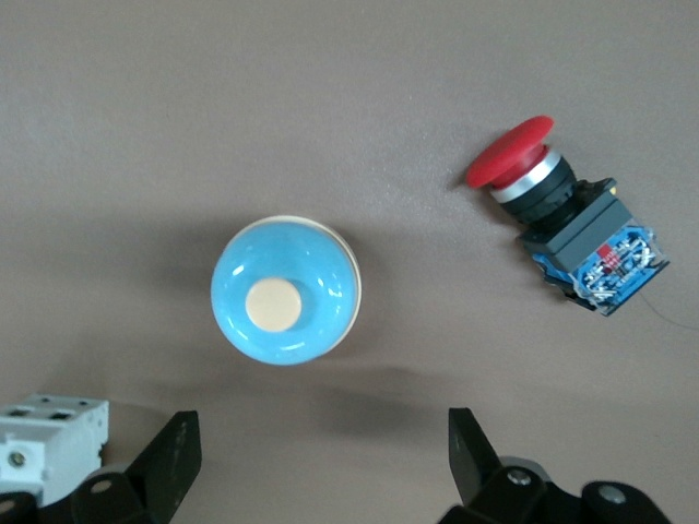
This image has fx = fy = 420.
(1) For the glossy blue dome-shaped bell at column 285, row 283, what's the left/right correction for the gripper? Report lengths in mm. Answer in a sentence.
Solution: The TCP must translate sideways to align with the glossy blue dome-shaped bell at column 285, row 283, by 13 mm to the left.
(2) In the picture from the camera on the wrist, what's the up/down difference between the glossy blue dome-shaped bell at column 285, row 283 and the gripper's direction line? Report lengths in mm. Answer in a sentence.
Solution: The gripper-frame vertical offset from the gripper line to the glossy blue dome-shaped bell at column 285, row 283 comes out to 54 mm up.
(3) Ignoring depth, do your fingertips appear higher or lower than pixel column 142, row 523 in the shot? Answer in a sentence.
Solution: In the shot, the fingertips appear higher than pixel column 142, row 523.
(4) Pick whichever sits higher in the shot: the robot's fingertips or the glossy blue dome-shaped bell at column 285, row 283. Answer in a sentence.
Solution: In the shot, the glossy blue dome-shaped bell at column 285, row 283 appears higher than the robot's fingertips.
